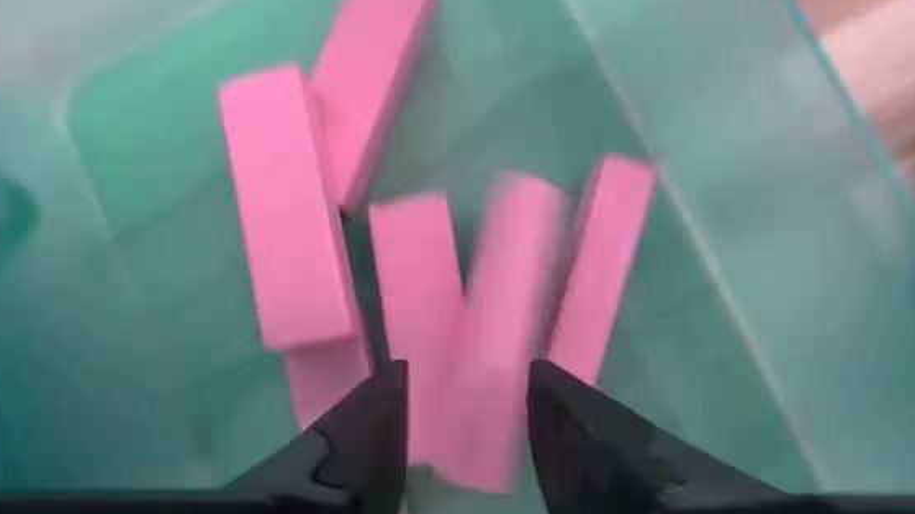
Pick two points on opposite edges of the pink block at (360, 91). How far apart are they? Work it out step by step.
Physical size ≈ 2.7 cm
Opposite edges: (313, 73), (395, 105)
Apparent size = √((395 − 313)² + (105 − 73)²) = 88 px
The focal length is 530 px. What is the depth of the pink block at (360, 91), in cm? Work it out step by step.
Depth = focal length × physical size ÷ apparent size = 530 × 2.7 ÷ 88 = 16.3 cm
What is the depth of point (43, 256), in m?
0.188
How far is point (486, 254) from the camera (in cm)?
14.5
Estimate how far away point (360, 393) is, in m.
0.087
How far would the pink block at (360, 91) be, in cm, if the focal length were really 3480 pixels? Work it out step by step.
Depth = focal length × physical size ÷ apparent size = 3480 × 2.7 ÷ 88 = 106.8 cm
